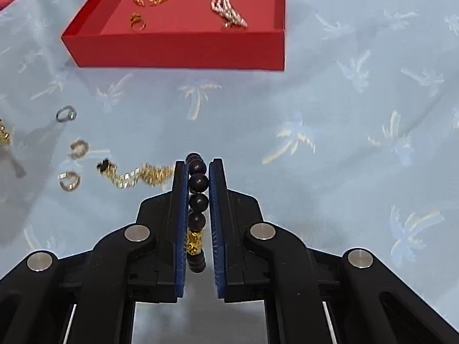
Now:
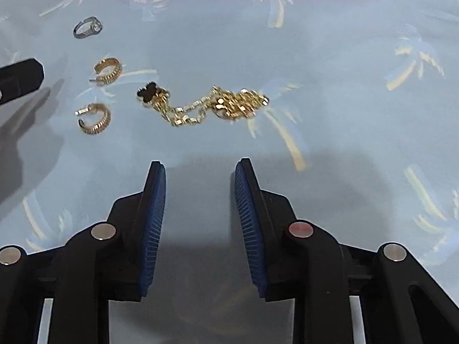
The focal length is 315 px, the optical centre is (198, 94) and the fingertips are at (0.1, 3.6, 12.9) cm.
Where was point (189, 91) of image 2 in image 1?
[129, 164]
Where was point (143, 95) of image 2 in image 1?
[100, 167]
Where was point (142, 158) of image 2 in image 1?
[100, 210]
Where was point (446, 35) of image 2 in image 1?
[328, 117]
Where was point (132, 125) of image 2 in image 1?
[93, 186]
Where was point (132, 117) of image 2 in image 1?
[93, 181]
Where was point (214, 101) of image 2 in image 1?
[143, 172]
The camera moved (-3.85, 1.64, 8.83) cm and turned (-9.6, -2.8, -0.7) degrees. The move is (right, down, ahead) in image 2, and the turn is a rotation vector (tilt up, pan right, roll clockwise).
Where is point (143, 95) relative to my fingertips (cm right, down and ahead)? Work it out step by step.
Same point in image 1: (100, 167)
Lens distortion: too large to triangulate
Depth: about 16.4 cm
Right of the camera = (x - centre x) * depth / focal length = (143 - 198) * 16.4 / 315 = -2.9 cm
Down from the camera = (y - centre y) * depth / focal length = (95 - 94) * 16.4 / 315 = 0.1 cm
Offset = (right, down, depth) - fingertips = (-2.9, 0.1, 16.4) - (0.1, 3.6, 12.9) = (-3.0, -3.5, 3.5) cm
Between the fingers? no
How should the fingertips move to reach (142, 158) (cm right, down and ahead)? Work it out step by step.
Same point in image 1: (100, 210)
Lens distortion: too large to triangulate
Depth: about 14.2 cm
Right of the camera = (x - centre x) * depth / focal length = (142 - 198) * 14.2 / 315 = -2.5 cm
Down from the camera = (y - centre y) * depth / focal length = (158 - 94) * 14.2 / 315 = 2.9 cm
Offset = (right, down, depth) - fingertips = (-2.5, 2.9, 14.2) - (0.1, 3.6, 12.9) = (-2.6, -0.7, 1.3) cm
Between the fingers? maybe
